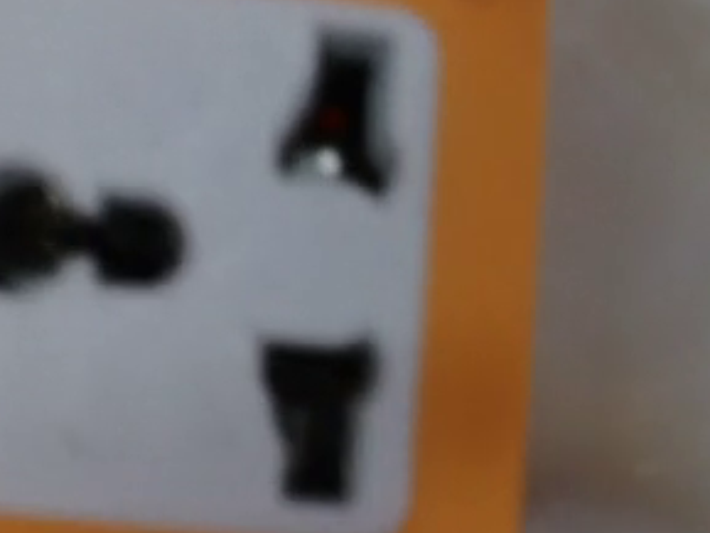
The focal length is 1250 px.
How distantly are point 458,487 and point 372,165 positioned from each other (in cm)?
2.1

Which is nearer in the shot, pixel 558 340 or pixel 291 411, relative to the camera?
pixel 291 411

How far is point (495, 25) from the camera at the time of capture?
0.08 metres

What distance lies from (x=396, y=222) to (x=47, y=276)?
2.2cm

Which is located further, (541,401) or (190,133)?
(541,401)

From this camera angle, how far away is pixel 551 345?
113 millimetres

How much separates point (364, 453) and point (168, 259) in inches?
0.66

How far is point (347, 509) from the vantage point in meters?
0.08

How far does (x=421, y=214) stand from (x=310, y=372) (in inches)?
0.47

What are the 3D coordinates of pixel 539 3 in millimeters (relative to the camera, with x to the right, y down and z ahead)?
(12, -17, 82)

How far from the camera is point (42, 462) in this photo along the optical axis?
72 mm

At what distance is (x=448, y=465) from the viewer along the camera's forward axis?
0.08 metres

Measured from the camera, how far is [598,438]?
4.44 inches

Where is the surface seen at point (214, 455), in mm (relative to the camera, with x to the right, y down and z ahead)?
(-8, 11, 74)

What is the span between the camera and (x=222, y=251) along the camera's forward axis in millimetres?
75

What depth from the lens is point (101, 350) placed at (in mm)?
73

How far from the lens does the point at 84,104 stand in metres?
0.07

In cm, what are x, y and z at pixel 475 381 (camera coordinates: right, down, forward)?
(0.7, 0.7, 7.8)
